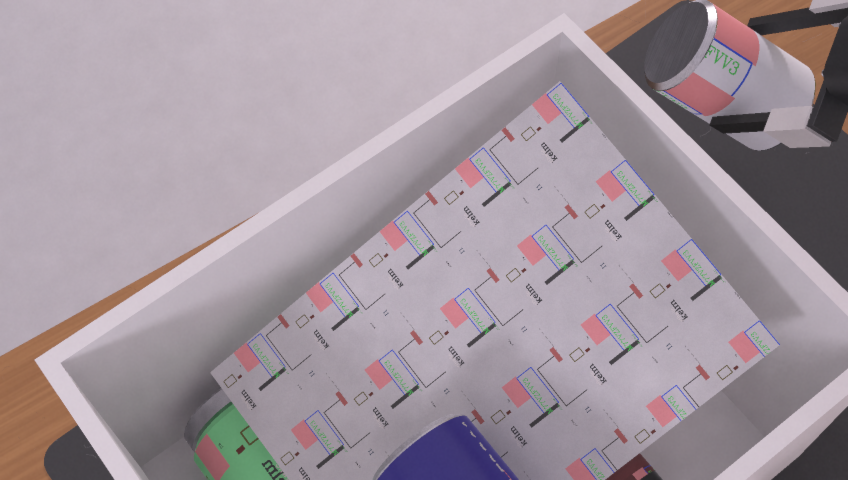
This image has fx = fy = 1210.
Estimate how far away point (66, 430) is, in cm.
90.8
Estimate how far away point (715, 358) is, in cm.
73.7
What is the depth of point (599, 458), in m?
0.749
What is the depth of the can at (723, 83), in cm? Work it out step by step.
Real size ≈ 7.2 cm
Edges: (701, 118), (757, 33)
Size in pixels = √((757 - 701)² + (118 - 33)²) = 102 px
Distance = focal length × real size / size in pixels = 1210 × 7.2 / 102 = 85.4 cm
